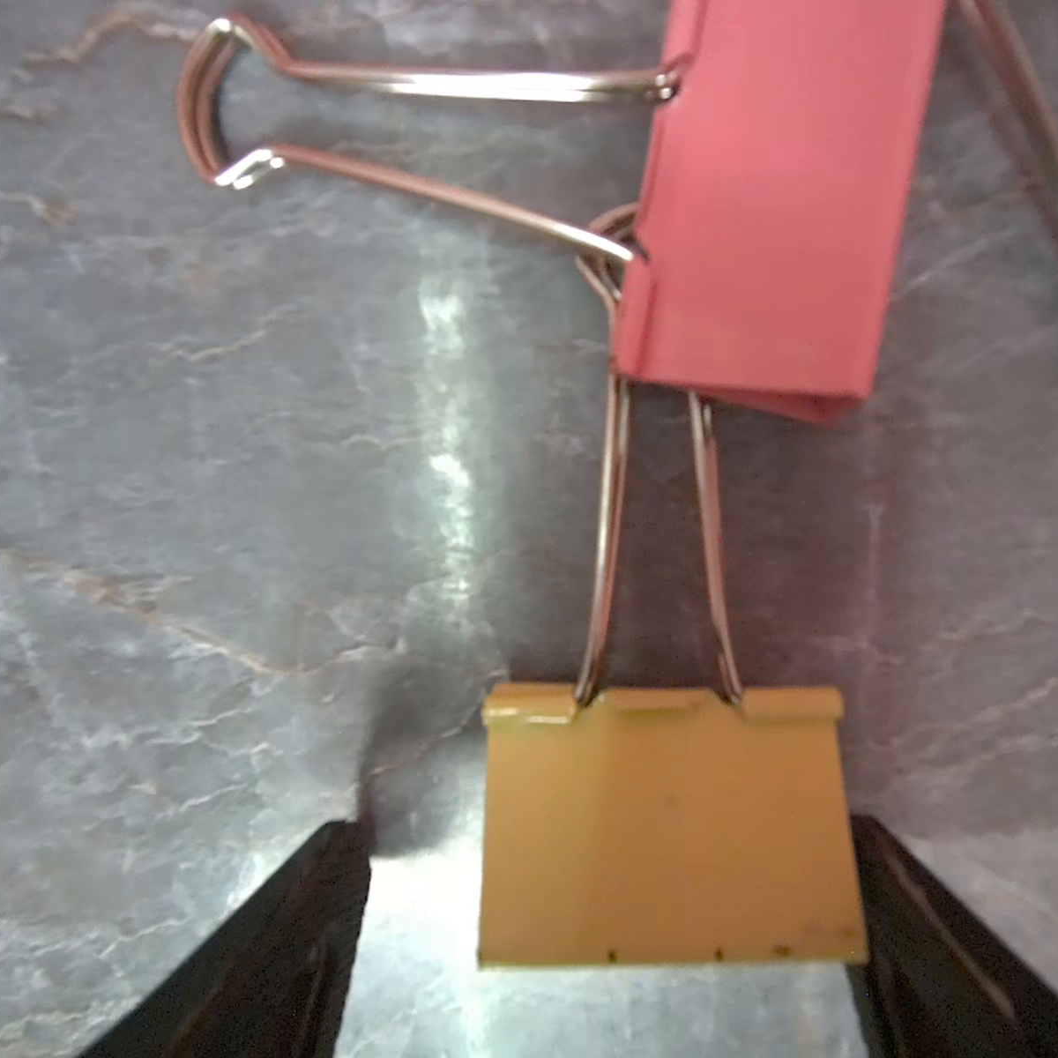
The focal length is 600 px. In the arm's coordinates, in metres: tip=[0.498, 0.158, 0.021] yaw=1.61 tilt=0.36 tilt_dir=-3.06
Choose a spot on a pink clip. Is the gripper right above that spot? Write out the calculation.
Pink clip: at (786, 134)
Where the gripper would land: (593, 858)
Error right in the image ≈ 0.021 m
Error up in the image ≈ 0.094 m
Image right, in the arm's axes = (cos(yaw), sin(yaw)) = (cos(1.61), sin(1.61)) = (-0.039, 0.999)
Image up, in the arm's axes = (-sin(yaw), cos(yaw)) = (-0.999, -0.039)
Move = error right × image right + error up × image up = 0.021 × (-0.039, 0.999) + 0.094 × (-0.999, -0.039) = (-0.095, 0.017) m
Goal = tip + move = (0.498, 0.158) + (-0.095, 0.017) = (0.403, 0.175) m
Length of the move = √((-0.095)² + 0.017²) = 0.097 m
Lined up (within 0.02 m)? 0.097 ≥ 0.02, so no
